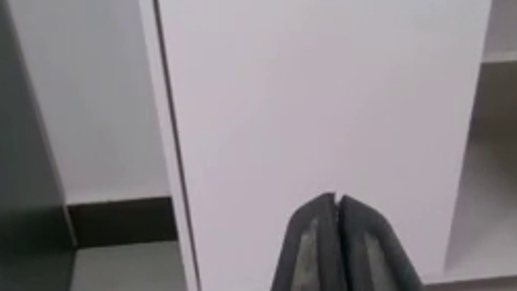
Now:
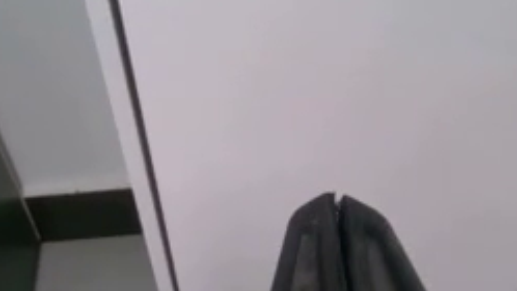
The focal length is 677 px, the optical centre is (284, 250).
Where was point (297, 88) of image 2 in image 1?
[273, 45]
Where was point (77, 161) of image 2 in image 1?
[111, 173]
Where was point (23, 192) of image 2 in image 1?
[66, 200]
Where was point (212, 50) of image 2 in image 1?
[218, 17]
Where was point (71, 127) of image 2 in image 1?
[108, 143]
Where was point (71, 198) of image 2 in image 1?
[104, 207]
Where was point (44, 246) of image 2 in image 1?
[79, 252]
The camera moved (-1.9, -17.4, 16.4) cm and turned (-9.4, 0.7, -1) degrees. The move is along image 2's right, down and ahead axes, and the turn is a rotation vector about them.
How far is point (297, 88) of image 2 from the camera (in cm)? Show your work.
In image 1: (273, 45)
Lens distortion: small
Without the rotation = (273, 45) rotated by (9.4, -0.7, 1) degrees = (269, -84)
Parallax in y = -84 - 88 = -172 px
Pixels from centre = -84 - 250 = -334 px
Depth = (focal length × move down - pixels from centre × move ahead) / parallax = (677 × (-17.4) - (-334) × 16.4) / (-172) = (-11779.8 - (-5477.6)) / (-172) = -6302.2 / (-172) = 36.6 cm
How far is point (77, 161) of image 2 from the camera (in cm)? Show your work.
In image 1: (111, 173)
Lens distortion: small
Without the rotation = (111, 173) rotated by (9.4, -0.7, 1) degrees = (99, 54)
Parallax in y = 54 - 161 = -107 px
Pixels from centre = 54 - 250 = -196 px
Depth = (focal length × move down - pixels from centre × move ahead) / parallax = (677 × (-17.4) - (-196) × 16.4) / (-107) = (-11779.8 - (-3214.4)) / (-107) = -8565.4 / (-107) = 80.1 cm
